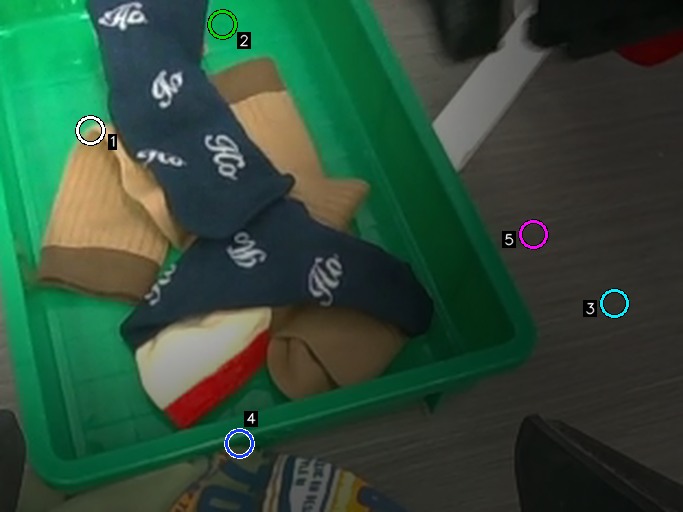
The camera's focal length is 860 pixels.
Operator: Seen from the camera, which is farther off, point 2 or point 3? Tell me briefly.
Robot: Given point 2 and point 3, the farther one from the lens is point 2.
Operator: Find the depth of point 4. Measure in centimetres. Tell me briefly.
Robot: From where the picture was taken, point 4 is about 39 cm away.
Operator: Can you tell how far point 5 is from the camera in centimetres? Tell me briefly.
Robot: The z-distance from the camera to point 5 is 53 cm.
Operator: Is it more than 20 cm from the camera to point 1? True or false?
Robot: True.
